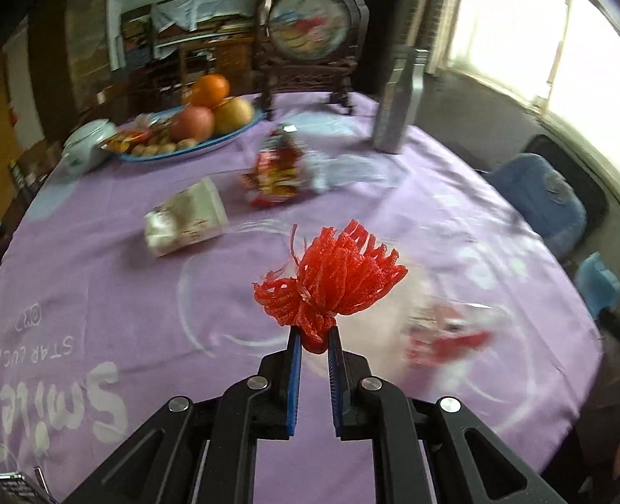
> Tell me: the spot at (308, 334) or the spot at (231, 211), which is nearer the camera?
The spot at (308, 334) is closer.
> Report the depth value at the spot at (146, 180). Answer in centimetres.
33.8 cm, roughly.
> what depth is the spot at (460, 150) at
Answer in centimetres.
The depth is 111.3 cm.
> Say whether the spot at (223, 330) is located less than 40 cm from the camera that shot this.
yes
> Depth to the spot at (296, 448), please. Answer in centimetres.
I'd say 14.0 cm.
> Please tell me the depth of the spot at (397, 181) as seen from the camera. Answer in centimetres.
36.8 cm, roughly.
